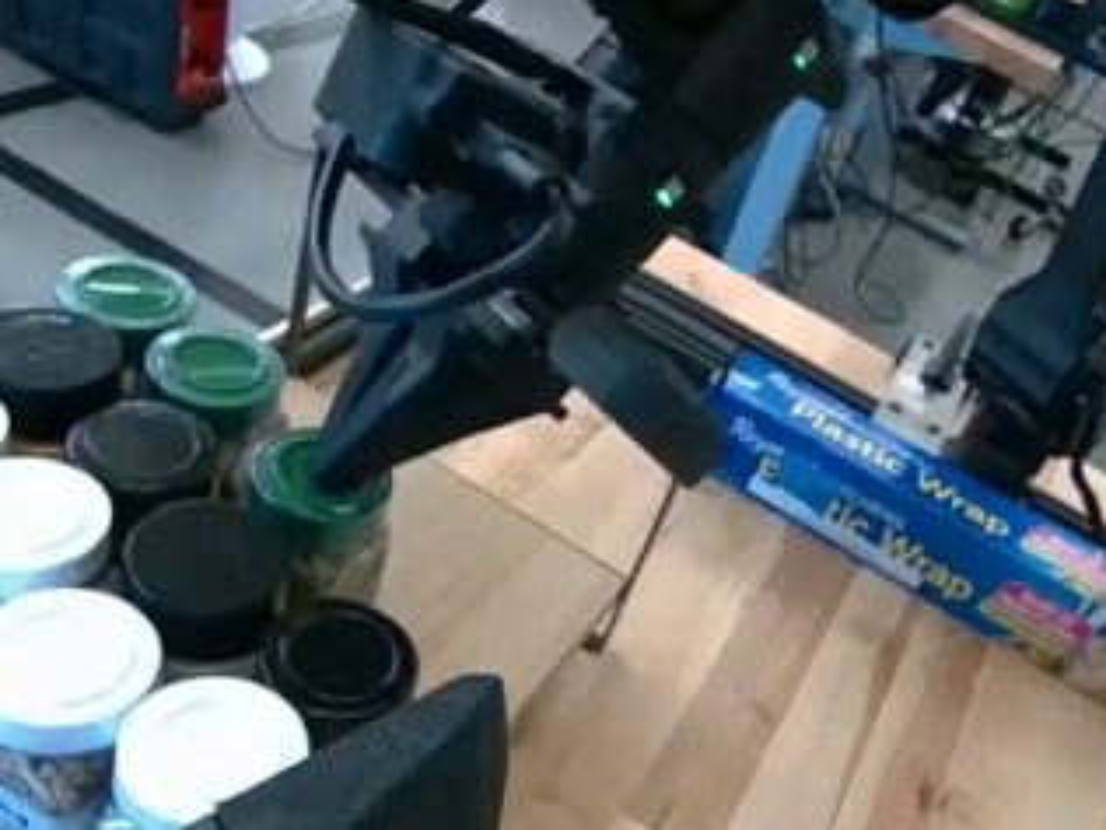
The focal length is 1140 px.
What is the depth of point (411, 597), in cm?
47.5
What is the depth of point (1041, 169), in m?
3.59
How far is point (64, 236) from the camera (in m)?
2.02
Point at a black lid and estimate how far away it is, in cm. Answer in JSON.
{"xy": [204, 558], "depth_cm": 32.0}
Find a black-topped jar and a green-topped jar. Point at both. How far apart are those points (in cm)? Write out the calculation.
Black-topped jar: pixel (145, 443), depth ≈ 34.9 cm
Green-topped jar: pixel (330, 527), depth ≈ 35.2 cm
Difference in the image plane ≈ 6.2 cm
Depth difference = 35.2 − 34.9 = 0.3 cm
Straight-line distance = √(difference in the image plane² + depth difference²) = √(6.2² + 0.3²) = 6.2 cm
